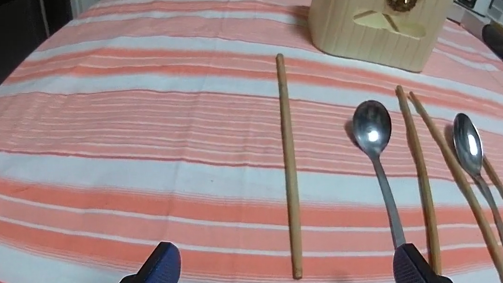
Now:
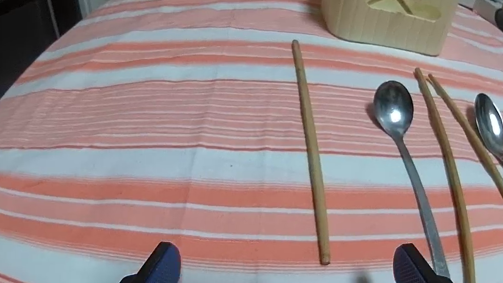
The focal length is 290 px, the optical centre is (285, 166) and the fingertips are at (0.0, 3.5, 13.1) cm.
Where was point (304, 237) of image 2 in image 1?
[278, 252]
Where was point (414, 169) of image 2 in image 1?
[388, 188]
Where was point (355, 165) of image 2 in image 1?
[331, 183]
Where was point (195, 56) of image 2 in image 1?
[182, 66]
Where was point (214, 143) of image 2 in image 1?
[196, 158]
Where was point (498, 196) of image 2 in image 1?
[471, 215]
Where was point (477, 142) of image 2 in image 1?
[453, 161]
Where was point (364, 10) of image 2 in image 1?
[350, 25]
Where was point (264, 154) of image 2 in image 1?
[244, 170]
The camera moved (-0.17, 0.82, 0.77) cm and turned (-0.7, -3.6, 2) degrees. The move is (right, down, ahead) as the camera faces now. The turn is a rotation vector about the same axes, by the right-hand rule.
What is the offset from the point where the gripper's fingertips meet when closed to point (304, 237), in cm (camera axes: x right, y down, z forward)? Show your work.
Match in image 1: (278, 252)
Lens distortion: too large to triangulate
Depth ≈ 14.0 cm
Right of the camera = (x - centre x) · depth / focal length = (304 - 285) · 14.0 / 290 = 0.9 cm
Down from the camera = (y - centre y) · depth / focal length = (237 - 166) · 14.0 / 290 = 3.4 cm
From the fingertips = (right, down, depth) - fingertips = (0.9, 3.4, 14.0) - (0.0, 3.5, 13.1) = (0.9, -0.1, 0.9) cm
Would closing now pinch that exact spot? maybe
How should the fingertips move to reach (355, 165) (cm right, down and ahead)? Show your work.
Match in image 1: (331, 183)
Lens distortion: small
Corrected for the turn = (331, 183) rotated by (0.7, 3.6, -2) degrees = (350, 178)
Disparity in y = 178 - 165 = 13 px
Pixels from centre = 178 - 166 = 12 px
Depth = (focal length · move down - pixels from centre · move ahead) / disparity = (290 · 0.82 - 12 · 0.77) / 13 = (237.8 - 9.24) / 13 = 228.56 / 13 = 17.6 cm
Right of the camera ≈ 4.4 cm
Down from the camera ≈ -0.1 cm
From the fingertips = (right, down, depth) - fingertips = (4.4, -0.1, 17.6) - (0.0, 3.5, 13.1) = (4.4, -3.6, 4.5) cm
Would closing now pinch that exact spot? no
